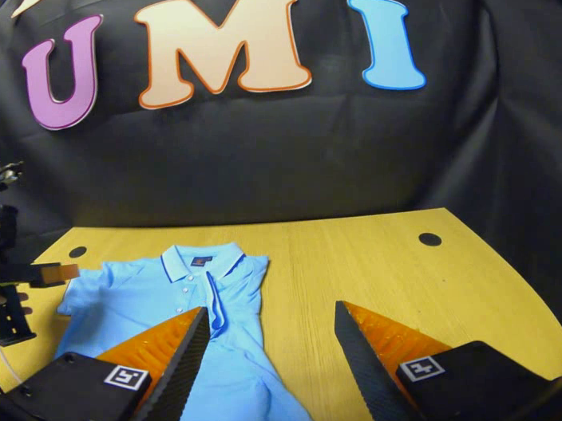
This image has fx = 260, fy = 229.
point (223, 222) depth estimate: 60.9 cm.
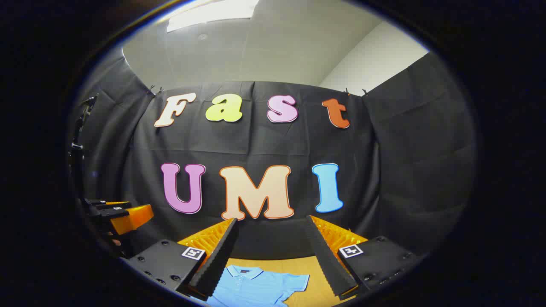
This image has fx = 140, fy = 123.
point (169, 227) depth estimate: 49.7 cm.
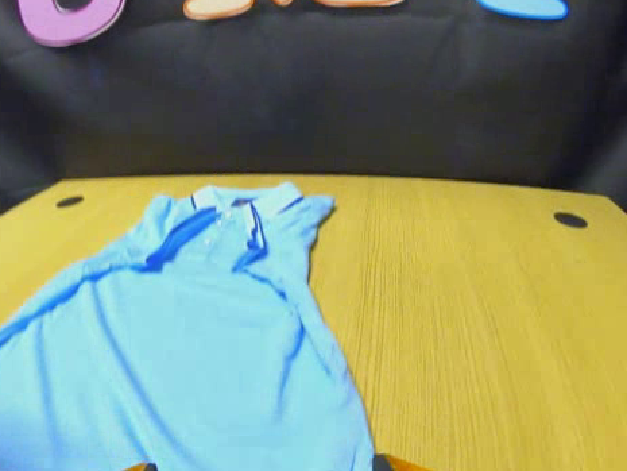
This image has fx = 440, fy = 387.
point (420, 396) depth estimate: 29.1 cm.
